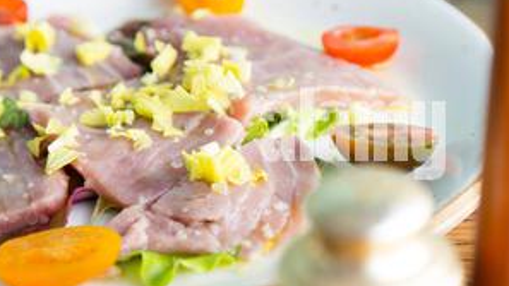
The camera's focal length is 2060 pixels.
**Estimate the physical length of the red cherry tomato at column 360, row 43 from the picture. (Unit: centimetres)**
3

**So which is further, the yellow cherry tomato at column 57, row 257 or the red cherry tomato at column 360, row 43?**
red cherry tomato

